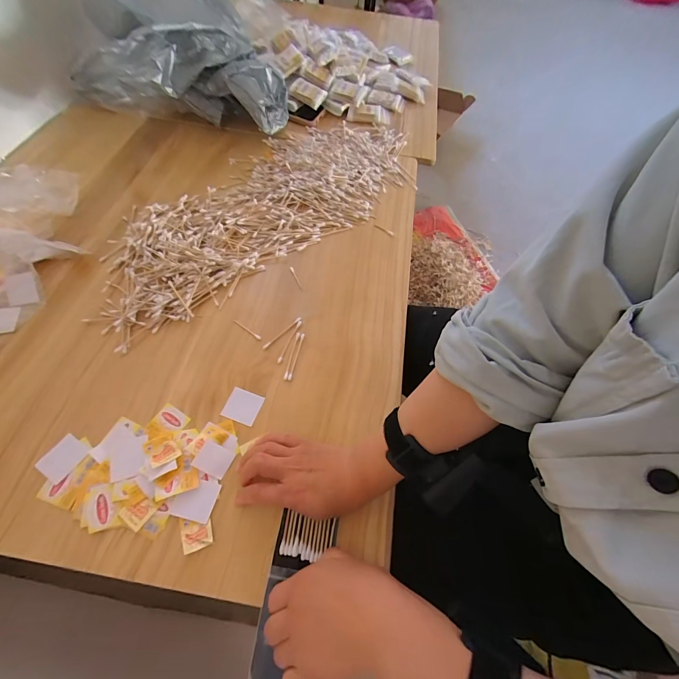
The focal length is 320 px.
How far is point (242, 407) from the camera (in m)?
0.39
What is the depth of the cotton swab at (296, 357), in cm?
43.1
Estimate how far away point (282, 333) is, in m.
0.45
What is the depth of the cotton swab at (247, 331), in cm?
44.9
